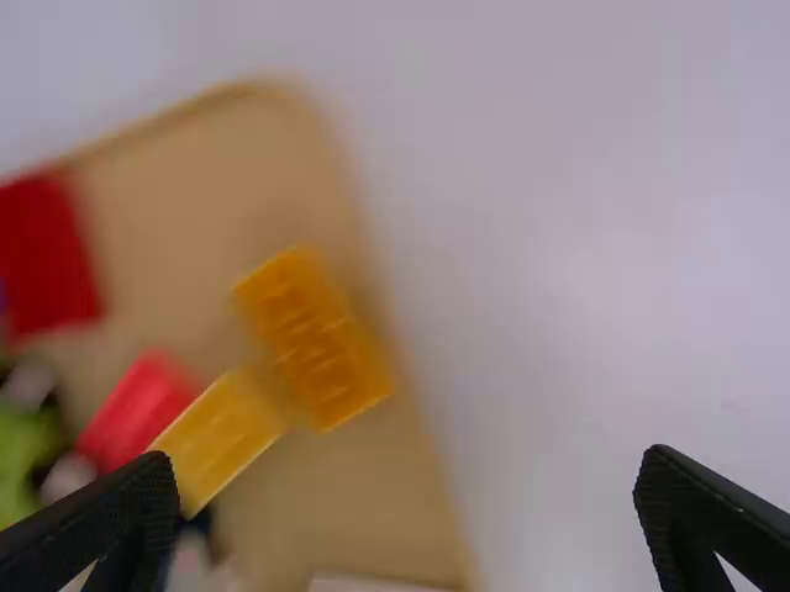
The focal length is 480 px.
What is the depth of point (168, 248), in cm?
20.4
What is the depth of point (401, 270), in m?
0.192
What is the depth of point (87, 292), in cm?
20.5
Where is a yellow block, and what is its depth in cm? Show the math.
Location: (291, 307)
Edges: (265, 263), (360, 411)
Span in pixels = √((360 - 265)² + (411 - 263)²) = 176 px
Actual span ≈ 6.4 cm
Depth = focal length × actual span / span in pixels = 480 × 6.4 / 176 = 17.5 cm
